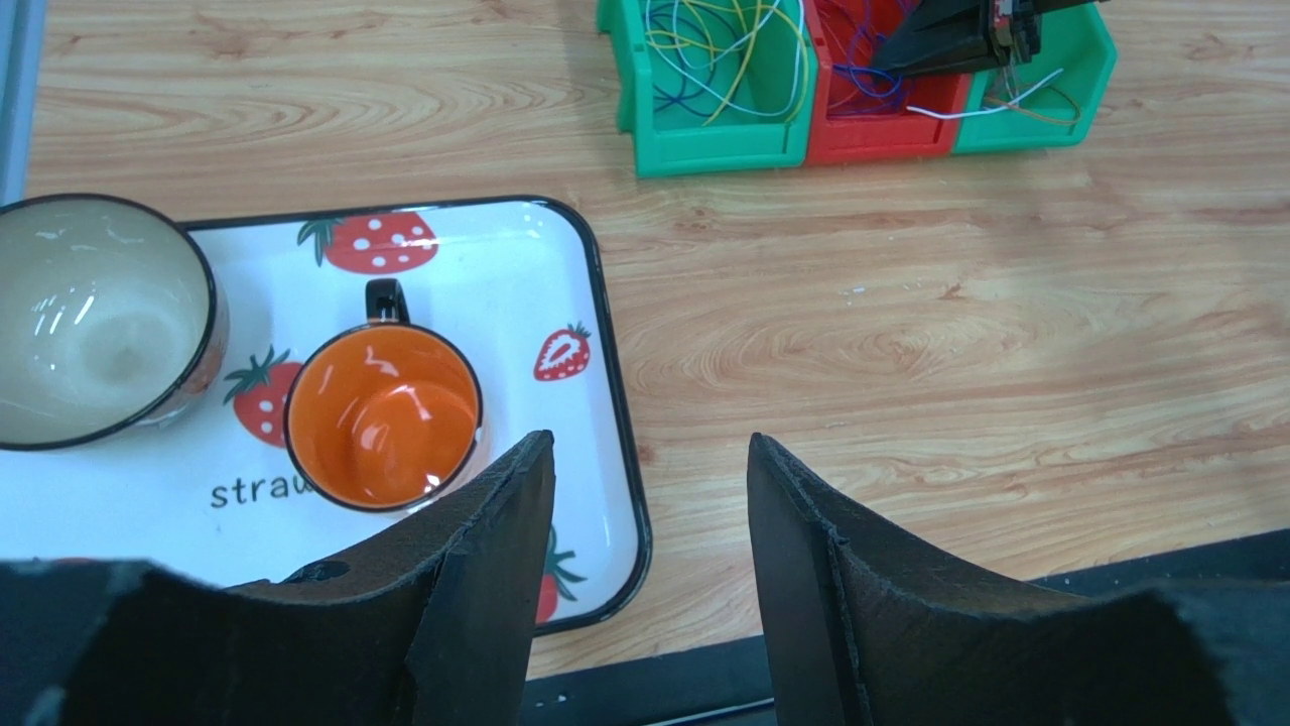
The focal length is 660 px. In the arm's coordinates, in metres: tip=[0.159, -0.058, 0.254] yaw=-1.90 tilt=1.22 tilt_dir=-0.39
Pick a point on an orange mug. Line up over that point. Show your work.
Orange mug: pixel (383, 399)
Spot straight below the gripper: (583, 540)
Error right in the picture ~ -0.117 m
Error up in the picture ~ 0.073 m
Picture right, in the arm's axes = (cos(yaw), sin(yaw)) = (cos(-1.90), sin(-1.90)) = (-0.323, -0.946)
Picture up, in the arm's axes = (-sin(yaw), cos(yaw)) = (0.946, -0.323)
Move = error right * picture right + error up * picture up = -0.117 * (-0.323, -0.946) + 0.073 * (0.946, -0.323) = (0.107, 0.087) m
New position = tip + move = (0.159, -0.058) + (0.107, 0.087) = (0.266, 0.029) m
Distance to move = sqrt(0.107**2 + 0.087**2) = 0.138 m
Already lined up (within 0.02 m)? 0.138 >= 0.02, so no
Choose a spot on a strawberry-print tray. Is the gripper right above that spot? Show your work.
Strawberry-print tray: pixel (185, 495)
Spot straight below the gripper: (583, 540)
Error right in the picture ~ -0.217 m
Error up in the picture ~ 0.019 m
Picture right, in the arm's axes = (cos(yaw), sin(yaw)) = (cos(-1.90), sin(-1.90)) = (-0.323, -0.946)
Picture up, in the arm's axes = (-sin(yaw), cos(yaw)) = (0.946, -0.323)
Move = error right * picture right + error up * picture up = -0.217 * (-0.323, -0.946) + 0.019 * (0.946, -0.323) = (0.088, 0.199) m
New position = tip + move = (0.159, -0.058) + (0.088, 0.199) = (0.247, 0.141) m
Distance to move = sqrt(0.088**2 + 0.199**2) = 0.218 m
Lined up (within 0.02 m)? 0.218 >= 0.02, so no
